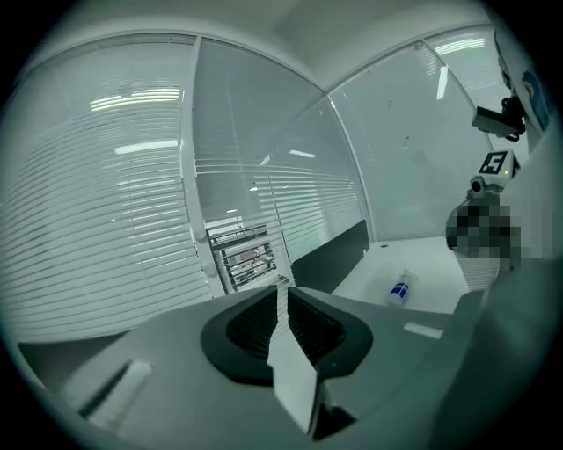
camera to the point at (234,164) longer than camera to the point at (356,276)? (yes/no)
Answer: no
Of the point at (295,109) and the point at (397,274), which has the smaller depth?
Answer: the point at (397,274)
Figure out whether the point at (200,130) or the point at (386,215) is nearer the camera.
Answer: the point at (200,130)
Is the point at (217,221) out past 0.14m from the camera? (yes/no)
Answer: yes
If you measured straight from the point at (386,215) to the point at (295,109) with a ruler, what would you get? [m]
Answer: 1.072m
